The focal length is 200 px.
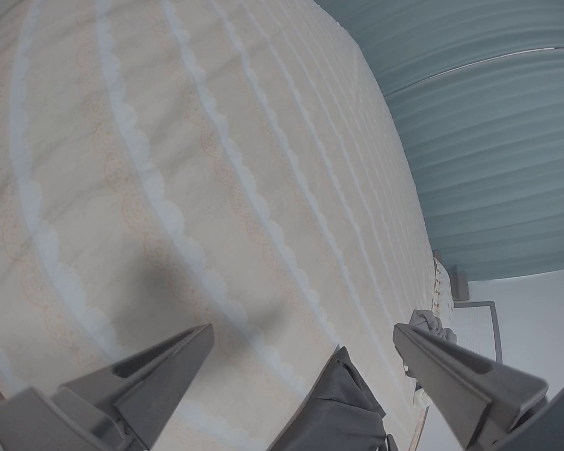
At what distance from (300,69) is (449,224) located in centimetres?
162.0

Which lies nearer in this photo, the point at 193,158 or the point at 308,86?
the point at 193,158

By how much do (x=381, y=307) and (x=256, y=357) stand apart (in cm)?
29.4

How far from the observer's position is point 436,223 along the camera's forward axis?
1.299 m

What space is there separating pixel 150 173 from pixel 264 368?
0.591 feet

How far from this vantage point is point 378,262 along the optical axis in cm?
35.8

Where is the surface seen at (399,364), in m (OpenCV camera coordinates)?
(0.303, 0.370, 0.391)

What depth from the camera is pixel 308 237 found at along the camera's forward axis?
0.223m

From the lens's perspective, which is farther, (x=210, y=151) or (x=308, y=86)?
(x=308, y=86)

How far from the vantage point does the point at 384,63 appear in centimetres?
104.3

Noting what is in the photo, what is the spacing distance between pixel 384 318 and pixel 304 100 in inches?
17.02

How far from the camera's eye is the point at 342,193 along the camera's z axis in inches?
11.83

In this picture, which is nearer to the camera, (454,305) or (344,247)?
(344,247)

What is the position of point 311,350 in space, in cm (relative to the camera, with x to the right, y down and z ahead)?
(3.1, 13.9, 19.3)

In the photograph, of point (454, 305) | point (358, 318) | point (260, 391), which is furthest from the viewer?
point (454, 305)

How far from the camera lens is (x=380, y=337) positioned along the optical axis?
0.322m

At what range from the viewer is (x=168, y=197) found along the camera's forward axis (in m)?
0.129

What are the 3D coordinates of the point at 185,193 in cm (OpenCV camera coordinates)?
(-7.1, -2.3, 13.8)

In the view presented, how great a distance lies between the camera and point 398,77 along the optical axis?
3.395 ft

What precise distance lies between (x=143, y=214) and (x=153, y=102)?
90 mm

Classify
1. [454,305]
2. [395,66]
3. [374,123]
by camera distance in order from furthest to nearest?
1. [454,305]
2. [395,66]
3. [374,123]

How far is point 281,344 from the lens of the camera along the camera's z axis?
0.552 feet

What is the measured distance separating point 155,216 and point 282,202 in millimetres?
121
